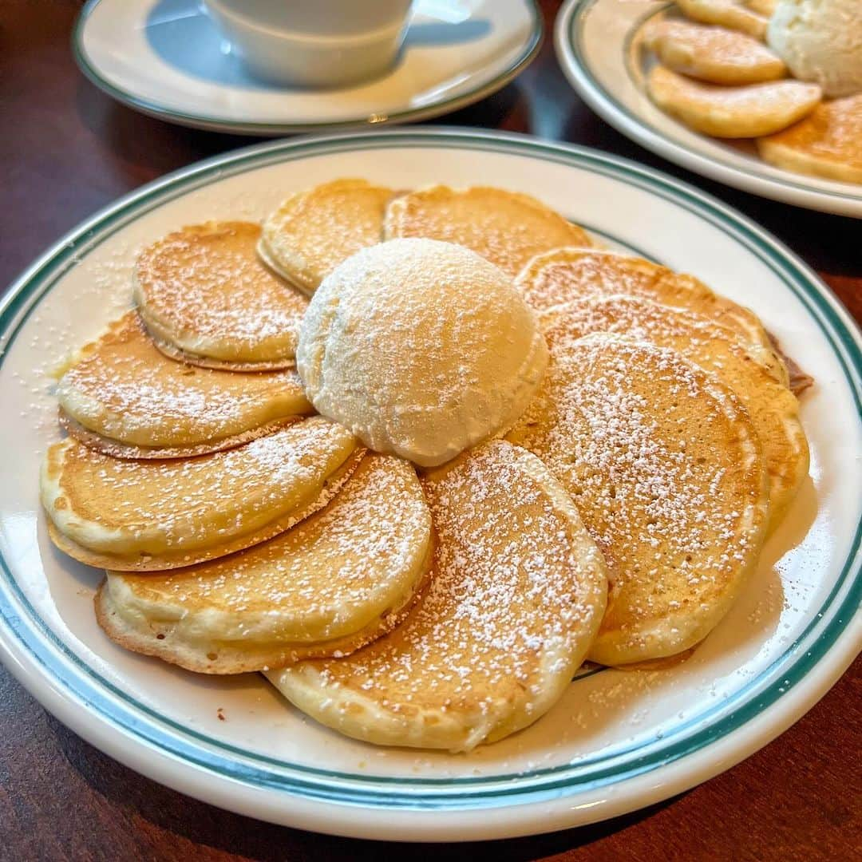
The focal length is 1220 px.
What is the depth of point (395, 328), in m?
0.352
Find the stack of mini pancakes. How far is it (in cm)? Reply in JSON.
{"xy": [388, 531], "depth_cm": 32.3}
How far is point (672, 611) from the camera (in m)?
0.315
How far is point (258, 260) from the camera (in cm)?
41.2
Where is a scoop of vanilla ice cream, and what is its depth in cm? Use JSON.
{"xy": [421, 349], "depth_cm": 34.9}
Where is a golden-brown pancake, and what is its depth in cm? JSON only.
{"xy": [287, 583], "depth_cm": 31.4}
